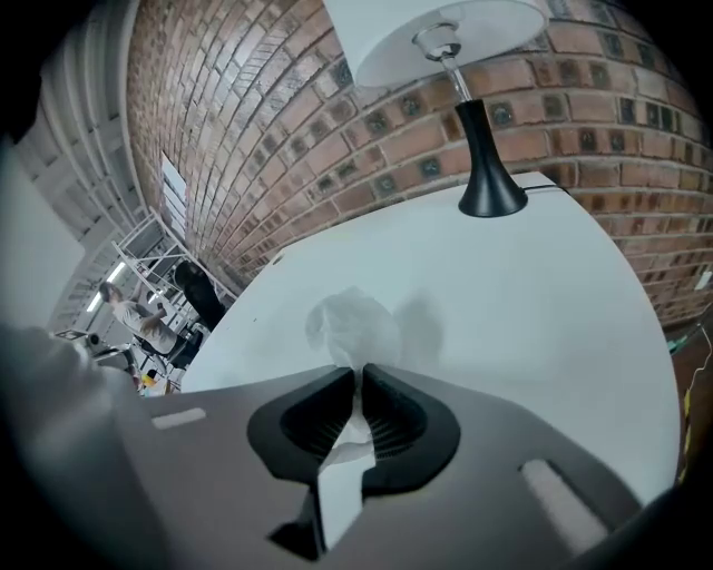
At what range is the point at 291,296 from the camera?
290 millimetres

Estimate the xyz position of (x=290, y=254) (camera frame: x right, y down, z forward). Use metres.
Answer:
(-0.221, -0.088, 0.514)

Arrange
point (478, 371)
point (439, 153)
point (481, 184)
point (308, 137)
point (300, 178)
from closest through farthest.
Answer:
point (478, 371), point (481, 184), point (439, 153), point (308, 137), point (300, 178)

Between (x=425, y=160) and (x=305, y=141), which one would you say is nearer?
(x=425, y=160)

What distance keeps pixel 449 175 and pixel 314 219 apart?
384 mm

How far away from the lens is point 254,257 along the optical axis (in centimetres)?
86.3

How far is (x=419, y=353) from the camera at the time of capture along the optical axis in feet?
0.375

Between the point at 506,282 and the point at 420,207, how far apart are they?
217 millimetres

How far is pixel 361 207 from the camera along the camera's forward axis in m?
0.406

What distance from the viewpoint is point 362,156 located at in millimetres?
307

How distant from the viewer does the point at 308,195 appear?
1.419ft

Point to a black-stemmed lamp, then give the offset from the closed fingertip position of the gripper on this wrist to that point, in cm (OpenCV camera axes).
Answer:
(491, 184), offset (17.1, -17.4, 5.2)

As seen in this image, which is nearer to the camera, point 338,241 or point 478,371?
point 478,371

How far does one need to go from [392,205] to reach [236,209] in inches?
26.00

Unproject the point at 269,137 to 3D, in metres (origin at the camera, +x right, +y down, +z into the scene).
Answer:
(-0.233, -0.374, 0.324)

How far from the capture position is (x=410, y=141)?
0.253 m

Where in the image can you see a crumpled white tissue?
(351, 324)

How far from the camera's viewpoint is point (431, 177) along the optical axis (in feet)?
0.947

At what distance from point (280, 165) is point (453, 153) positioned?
423 millimetres
